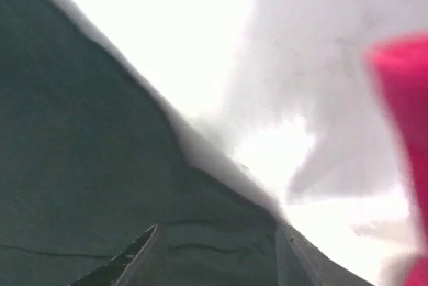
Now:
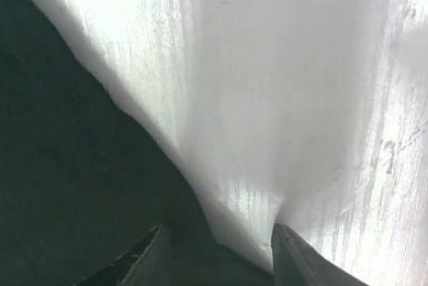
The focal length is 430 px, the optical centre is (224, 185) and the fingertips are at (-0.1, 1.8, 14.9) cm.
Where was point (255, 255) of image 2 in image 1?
[238, 181]
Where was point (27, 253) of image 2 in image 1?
[44, 189]
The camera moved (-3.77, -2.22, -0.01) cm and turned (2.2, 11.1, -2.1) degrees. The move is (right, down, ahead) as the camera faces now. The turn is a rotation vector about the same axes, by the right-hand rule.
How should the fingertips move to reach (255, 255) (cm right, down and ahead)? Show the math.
In image 1: (238, 181)
Lens distortion: small
With the camera's turn undone = (238, 181) rotated by (-2.2, -11.1, 2.1) degrees = (154, 197)
Parallax in x = 154 − 255 = -101 px
Pixels from centre = 154 − 224 = -70 px
Depth = (focal length × move right − pixels from centre × move ahead) ÷ parallax = (430 × (-3.77) − (-70) × (-0.01)) ÷ (-101) = (-1621.1 − 0.7) ÷ (-101) = -1621.8 ÷ (-101) = 16.1 cm
Right of the camera = (x − centre x) × depth ÷ focal length = (255 − 224) × 16.1 ÷ 430 = 1.2 cm
Down from the camera = (y − centre y) × depth ÷ focal length = (255 − 185) × 16.1 ÷ 430 = 2.6 cm
From the fingertips = (right, down, depth) − fingertips = (1.2, 2.6, 16.1) − (-0.1, 1.8, 14.9) = (1.3, 0.8, 1.2) cm
Between the fingers? maybe
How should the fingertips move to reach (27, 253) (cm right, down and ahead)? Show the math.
In image 1: (44, 189)
Lens distortion: small
With the camera's turn undone = (44, 189) rotated by (-2.2, -11.1, 2.1) degrees = (-65, 198)
Parallax in x = -65 − 27 = -92 px
Pixels from centre = -65 − 224 = -289 px
Depth = (focal length × move right − pixels from centre × move ahead) ÷ parallax = (430 × (-3.77) − (-289) × (-0.01)) ÷ (-92) = (-1621.1 − 2.89) ÷ (-92) = -1623.99 ÷ (-92) = 17.7 cm
Right of the camera = (x − centre x) × depth ÷ focal length = (27 − 224) × 17.7 ÷ 430 = -8.1 cm
Down from the camera = (y − centre y) × depth ÷ focal length = (253 − 185) × 17.7 ÷ 430 = 2.8 cm
From the fingertips = (right, down, depth) − fingertips = (-8.1, 2.8, 17.7) − (-0.1, 1.8, 14.9) = (-8.0, 1.0, 2.8) cm
Between the fingers? no
